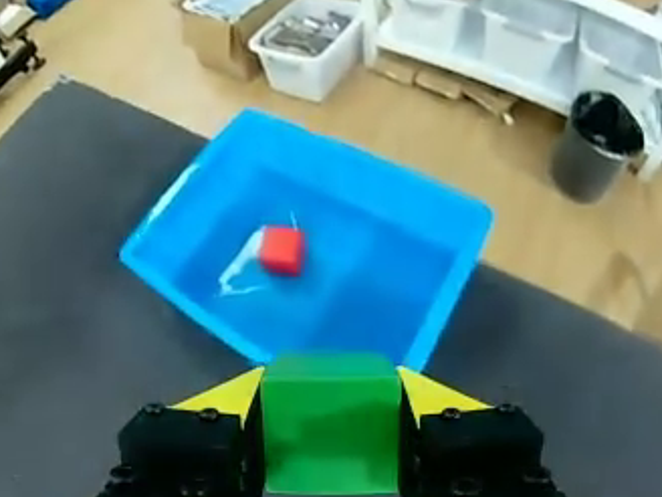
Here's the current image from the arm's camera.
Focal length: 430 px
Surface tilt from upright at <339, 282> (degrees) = 89
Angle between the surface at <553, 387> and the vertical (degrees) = 90
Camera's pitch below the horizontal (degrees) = 62
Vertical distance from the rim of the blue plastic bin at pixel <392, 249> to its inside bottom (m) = 0.069
